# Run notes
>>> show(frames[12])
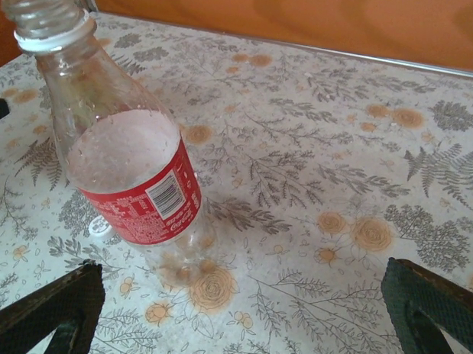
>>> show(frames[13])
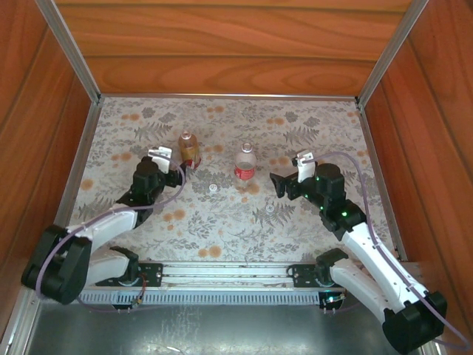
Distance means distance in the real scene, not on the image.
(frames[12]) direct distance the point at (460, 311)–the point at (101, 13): 88 cm
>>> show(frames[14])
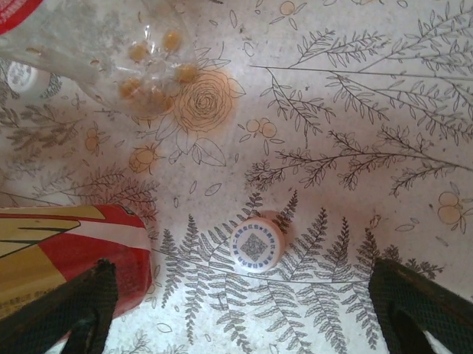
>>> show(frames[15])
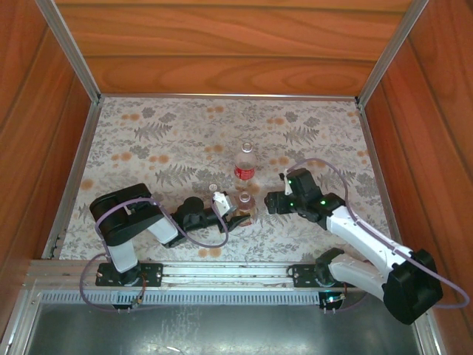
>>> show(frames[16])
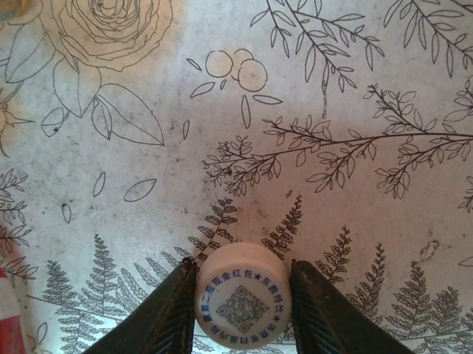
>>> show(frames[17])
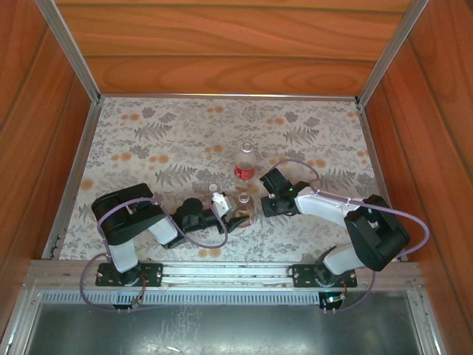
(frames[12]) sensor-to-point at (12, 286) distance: 31 cm
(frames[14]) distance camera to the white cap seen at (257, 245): 16 cm
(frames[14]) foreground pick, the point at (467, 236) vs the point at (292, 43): The point at (467, 236)
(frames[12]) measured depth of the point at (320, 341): 25 cm
